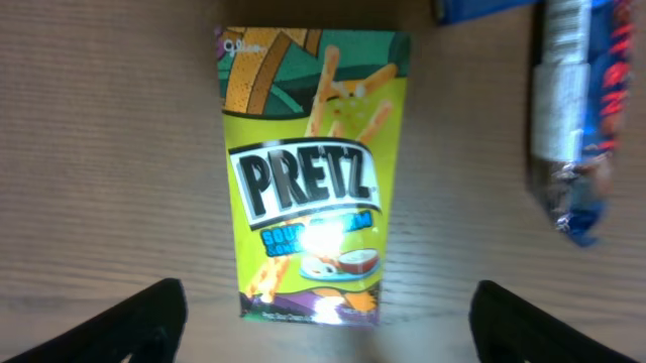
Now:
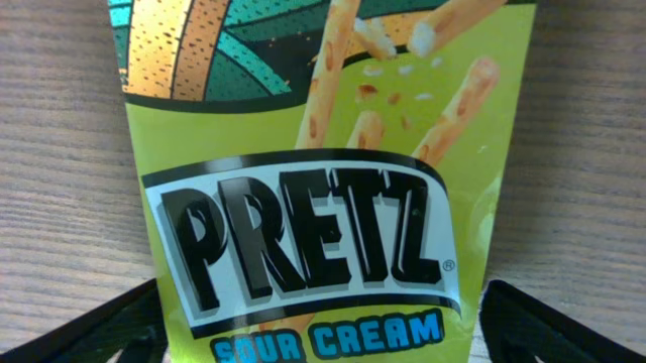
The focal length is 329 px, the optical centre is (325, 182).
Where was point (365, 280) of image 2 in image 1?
[336, 197]
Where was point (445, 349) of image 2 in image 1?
[373, 230]
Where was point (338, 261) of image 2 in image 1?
[323, 188]
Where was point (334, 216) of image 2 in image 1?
[322, 167]
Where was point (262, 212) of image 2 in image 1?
[289, 165]
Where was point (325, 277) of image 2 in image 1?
[318, 196]
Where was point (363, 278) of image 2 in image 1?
[335, 196]
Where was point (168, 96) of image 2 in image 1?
[244, 111]
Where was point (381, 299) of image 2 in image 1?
[343, 206]
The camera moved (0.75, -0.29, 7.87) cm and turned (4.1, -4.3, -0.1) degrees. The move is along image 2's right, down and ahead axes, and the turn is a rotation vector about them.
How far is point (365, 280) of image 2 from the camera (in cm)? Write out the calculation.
In image 1: (336, 197)
Lens distortion: small
Without the rotation = (336, 197) rotated by (-4.1, 4.3, 0.1) degrees = (361, 221)
Parallax in y = 221 − 280 = -59 px
Pixels from centre = 221 − 182 = 39 px
Depth = (focal length × move down − pixels from centre × move ahead) / parallax = (329 × (-0.29) − 39 × 7.87) / (-59) = (-95.41 − 306.93) / (-59) = -402.34 / (-59) = 6.8 cm
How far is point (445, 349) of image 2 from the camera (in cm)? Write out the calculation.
In image 1: (373, 230)
Lens distortion: small
Without the rotation = (373, 230) rotated by (-4.1, 4.3, 0.1) degrees = (399, 255)
Parallax in y = 255 − 349 = -94 px
Pixels from centre = 255 − 182 = 73 px
Depth = (focal length × move down − pixels from centre × move ahead) / parallax = (329 × (-0.29) − 73 × 7.87) / (-94) = (-95.41 − 574.51) / (-94) = -669.92 / (-94) = 7.1 cm
